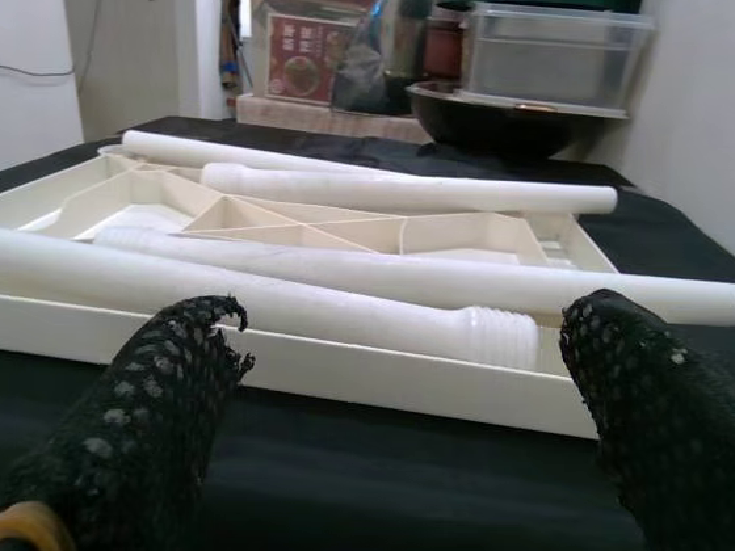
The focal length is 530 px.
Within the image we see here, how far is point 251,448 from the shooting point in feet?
0.753

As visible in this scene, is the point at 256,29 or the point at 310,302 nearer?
the point at 310,302

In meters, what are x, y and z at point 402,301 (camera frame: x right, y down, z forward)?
(0.019, 0.014, 0.292)

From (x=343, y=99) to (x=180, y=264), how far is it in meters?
1.093

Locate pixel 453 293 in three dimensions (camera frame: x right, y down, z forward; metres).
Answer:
(0.047, 0.010, 0.293)

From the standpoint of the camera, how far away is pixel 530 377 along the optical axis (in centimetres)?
23.8

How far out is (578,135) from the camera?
940 mm

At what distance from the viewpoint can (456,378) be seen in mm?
239

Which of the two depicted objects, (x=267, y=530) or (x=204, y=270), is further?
(x=204, y=270)

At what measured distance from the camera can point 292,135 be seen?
0.913 metres

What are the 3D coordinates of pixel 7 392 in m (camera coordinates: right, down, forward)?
(-0.169, 0.055, 0.242)

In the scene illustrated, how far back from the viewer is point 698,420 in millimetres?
67

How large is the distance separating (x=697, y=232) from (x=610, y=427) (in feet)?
2.128

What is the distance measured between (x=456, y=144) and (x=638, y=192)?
1.063 feet

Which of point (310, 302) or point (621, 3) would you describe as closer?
point (310, 302)

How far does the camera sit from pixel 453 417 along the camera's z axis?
0.266 metres

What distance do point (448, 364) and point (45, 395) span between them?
7.42 inches

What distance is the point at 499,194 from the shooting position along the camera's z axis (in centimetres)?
49.8

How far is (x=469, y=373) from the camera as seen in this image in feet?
0.783

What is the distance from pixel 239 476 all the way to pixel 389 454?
0.218 ft

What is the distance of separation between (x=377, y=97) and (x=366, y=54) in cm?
10.0

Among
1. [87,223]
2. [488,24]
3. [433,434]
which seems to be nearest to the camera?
[433,434]

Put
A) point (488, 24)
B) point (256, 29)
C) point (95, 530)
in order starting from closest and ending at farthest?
point (95, 530)
point (488, 24)
point (256, 29)
